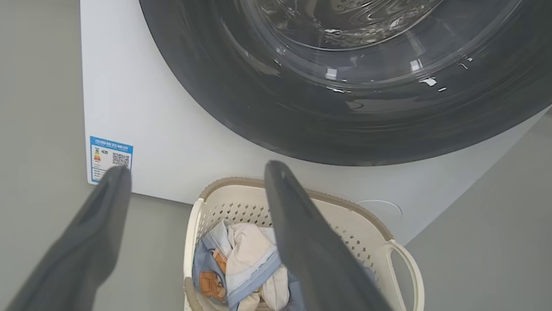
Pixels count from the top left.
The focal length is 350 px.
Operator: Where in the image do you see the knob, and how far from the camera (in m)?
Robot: I can't find the knob in this picture.
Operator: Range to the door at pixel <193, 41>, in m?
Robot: 0.364 m
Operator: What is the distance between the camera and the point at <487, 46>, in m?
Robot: 0.406 m
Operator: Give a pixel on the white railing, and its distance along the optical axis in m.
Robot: There isn't a white railing in this view.
